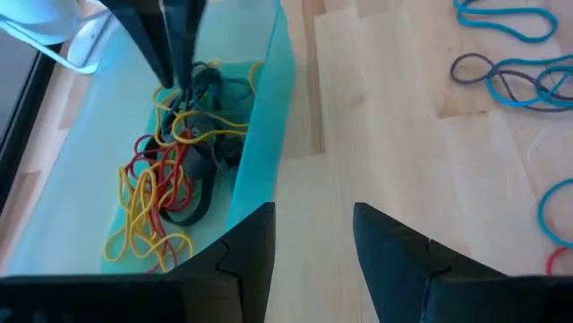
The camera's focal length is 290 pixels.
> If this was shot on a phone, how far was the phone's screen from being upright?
61°
